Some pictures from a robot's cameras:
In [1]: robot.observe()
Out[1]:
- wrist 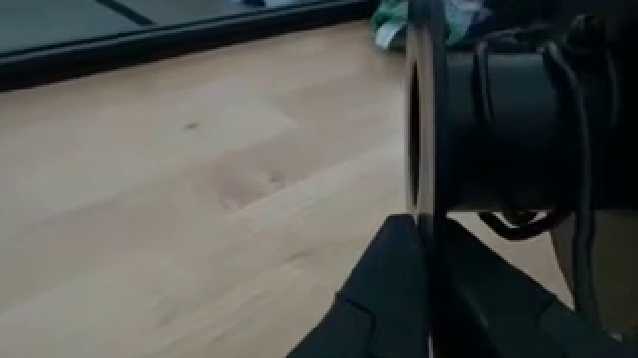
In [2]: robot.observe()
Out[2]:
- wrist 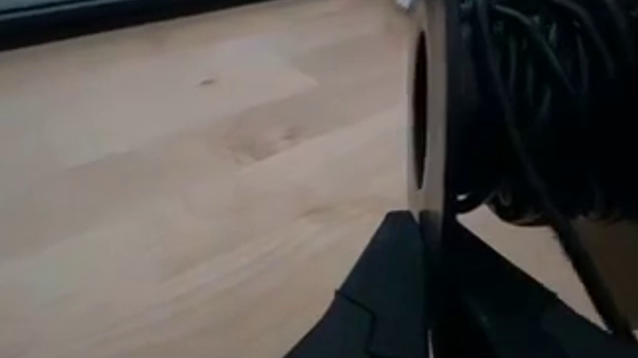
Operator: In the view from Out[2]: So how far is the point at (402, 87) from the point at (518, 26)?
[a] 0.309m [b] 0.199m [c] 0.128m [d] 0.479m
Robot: a
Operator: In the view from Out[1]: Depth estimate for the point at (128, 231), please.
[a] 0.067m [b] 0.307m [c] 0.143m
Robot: b
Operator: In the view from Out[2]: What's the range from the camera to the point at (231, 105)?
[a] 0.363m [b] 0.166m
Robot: a
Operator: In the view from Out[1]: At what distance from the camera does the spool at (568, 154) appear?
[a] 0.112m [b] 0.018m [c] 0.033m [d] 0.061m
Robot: a
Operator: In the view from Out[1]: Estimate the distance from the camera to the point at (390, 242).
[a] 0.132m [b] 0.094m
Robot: b
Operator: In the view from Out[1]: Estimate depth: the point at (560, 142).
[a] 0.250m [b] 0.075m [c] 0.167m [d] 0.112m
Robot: d
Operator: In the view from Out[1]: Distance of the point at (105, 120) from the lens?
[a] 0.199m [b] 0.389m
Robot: b
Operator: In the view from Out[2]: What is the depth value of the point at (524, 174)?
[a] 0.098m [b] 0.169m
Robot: a
